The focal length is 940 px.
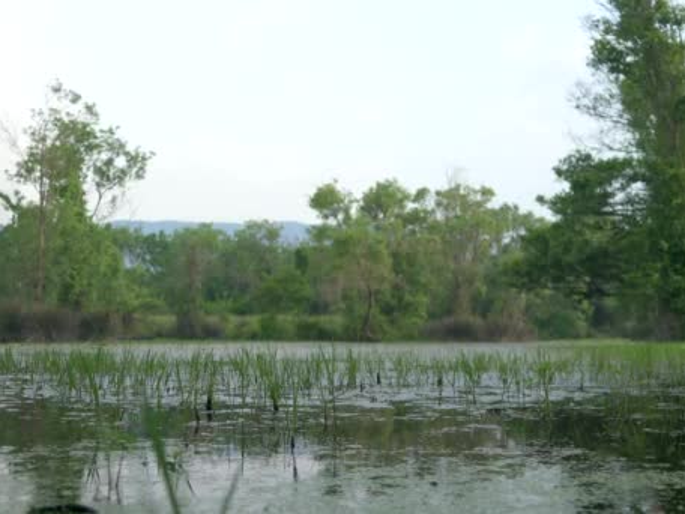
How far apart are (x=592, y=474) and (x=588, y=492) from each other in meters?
0.60

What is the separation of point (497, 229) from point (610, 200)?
1071 inches

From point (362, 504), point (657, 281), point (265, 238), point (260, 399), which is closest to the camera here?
point (362, 504)

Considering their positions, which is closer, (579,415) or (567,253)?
(579,415)

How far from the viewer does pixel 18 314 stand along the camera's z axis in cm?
2812

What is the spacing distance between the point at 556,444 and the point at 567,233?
2496 cm

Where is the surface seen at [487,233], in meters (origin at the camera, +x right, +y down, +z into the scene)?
(8.96, -1.44, 57.71)

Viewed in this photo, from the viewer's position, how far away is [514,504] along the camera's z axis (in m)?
5.40

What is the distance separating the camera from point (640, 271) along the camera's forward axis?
2978 centimetres

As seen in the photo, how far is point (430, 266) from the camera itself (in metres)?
53.3

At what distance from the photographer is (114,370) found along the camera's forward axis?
11452 mm

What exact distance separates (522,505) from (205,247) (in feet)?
198

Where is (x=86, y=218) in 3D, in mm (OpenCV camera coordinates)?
(-10787, -1615, 40078)

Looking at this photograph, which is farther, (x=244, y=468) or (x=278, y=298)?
(x=278, y=298)

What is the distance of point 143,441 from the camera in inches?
311

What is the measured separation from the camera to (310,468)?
21.6 feet

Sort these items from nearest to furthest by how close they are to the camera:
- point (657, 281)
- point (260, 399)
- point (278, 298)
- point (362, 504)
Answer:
1. point (362, 504)
2. point (260, 399)
3. point (657, 281)
4. point (278, 298)

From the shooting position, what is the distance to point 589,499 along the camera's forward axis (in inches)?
215

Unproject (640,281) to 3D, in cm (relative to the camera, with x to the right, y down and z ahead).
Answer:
(945, 79, 2940)

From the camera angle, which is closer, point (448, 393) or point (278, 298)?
point (448, 393)

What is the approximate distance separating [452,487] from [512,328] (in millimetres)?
39444

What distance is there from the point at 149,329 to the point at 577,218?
60.1 ft

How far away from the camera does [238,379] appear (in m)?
13.2
